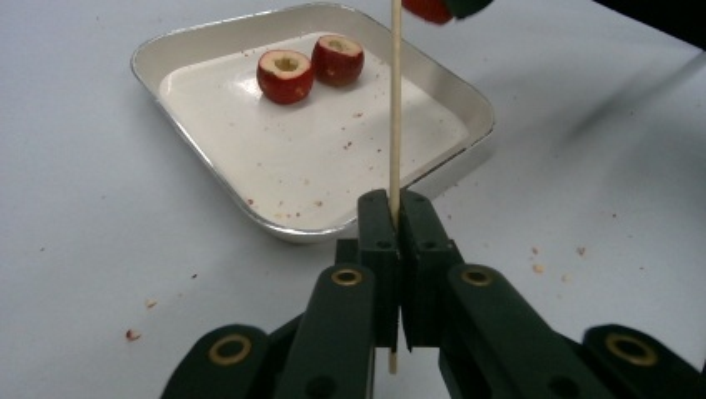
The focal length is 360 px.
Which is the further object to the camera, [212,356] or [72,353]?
[72,353]

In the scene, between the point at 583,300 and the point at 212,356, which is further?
the point at 583,300

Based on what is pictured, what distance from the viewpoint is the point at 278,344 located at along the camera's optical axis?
2.39 inches

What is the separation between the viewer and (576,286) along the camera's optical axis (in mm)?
157

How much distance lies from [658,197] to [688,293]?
0.064 meters

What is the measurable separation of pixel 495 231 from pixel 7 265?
0.626 ft

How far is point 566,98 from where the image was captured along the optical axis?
0.258 meters

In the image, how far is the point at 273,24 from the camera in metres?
0.227

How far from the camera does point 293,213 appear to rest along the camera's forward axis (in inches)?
6.04

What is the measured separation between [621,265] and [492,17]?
25.3 cm

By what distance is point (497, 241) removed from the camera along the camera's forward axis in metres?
0.166

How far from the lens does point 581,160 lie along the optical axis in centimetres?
21.5

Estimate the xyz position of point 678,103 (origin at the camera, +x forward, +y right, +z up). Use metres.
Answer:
(0.281, 0.255, 0.075)

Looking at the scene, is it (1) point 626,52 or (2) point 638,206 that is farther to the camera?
(1) point 626,52

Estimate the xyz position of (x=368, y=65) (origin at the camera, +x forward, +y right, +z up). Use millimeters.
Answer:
(235, 10, 87)

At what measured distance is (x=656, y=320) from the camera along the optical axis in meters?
0.154

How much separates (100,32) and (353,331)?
0.249 meters

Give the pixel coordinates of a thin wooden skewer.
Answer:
[395, 107]
